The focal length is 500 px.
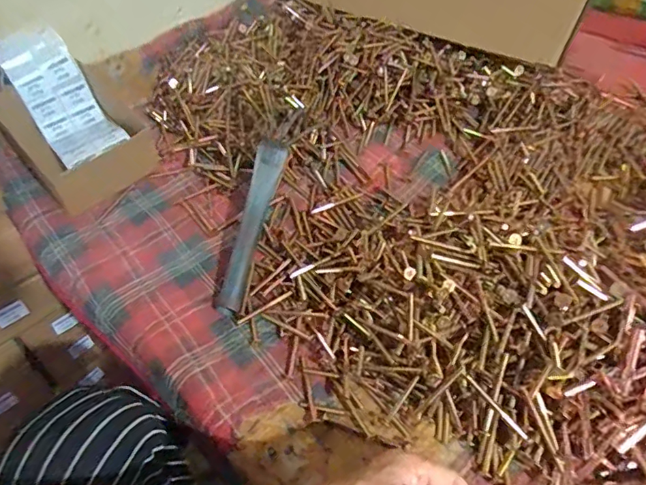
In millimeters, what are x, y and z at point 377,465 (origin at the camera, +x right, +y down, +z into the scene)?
(36, 149, 328)

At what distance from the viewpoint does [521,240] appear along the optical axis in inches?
18.91

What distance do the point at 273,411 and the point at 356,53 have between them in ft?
1.759

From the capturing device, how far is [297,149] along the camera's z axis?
669mm

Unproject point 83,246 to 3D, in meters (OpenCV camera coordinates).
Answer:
(-0.274, 0.004, 0.549)

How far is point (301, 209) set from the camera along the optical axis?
61.5 cm

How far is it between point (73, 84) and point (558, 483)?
0.712m

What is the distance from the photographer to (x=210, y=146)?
666 millimetres

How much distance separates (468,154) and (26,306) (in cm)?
62.5

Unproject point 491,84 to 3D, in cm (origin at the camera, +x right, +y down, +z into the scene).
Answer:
(23.4, -22.1, 72.8)

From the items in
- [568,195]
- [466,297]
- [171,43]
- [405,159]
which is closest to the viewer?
[466,297]

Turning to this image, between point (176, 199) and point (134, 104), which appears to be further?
point (134, 104)

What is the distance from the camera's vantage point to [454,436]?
1.399 ft

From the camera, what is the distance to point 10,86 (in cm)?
62.6

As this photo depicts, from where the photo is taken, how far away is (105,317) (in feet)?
1.658

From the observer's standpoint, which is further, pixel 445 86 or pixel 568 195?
pixel 445 86

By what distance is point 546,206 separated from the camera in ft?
1.959

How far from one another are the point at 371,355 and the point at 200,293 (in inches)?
7.49

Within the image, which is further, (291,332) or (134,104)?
(134,104)

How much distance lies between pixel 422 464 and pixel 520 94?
56.8 centimetres

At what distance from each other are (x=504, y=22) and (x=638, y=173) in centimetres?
33.6

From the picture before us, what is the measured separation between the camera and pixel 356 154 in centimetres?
68.5

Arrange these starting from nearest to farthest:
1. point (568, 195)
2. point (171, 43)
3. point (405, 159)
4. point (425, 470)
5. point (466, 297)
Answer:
point (425, 470), point (466, 297), point (568, 195), point (405, 159), point (171, 43)
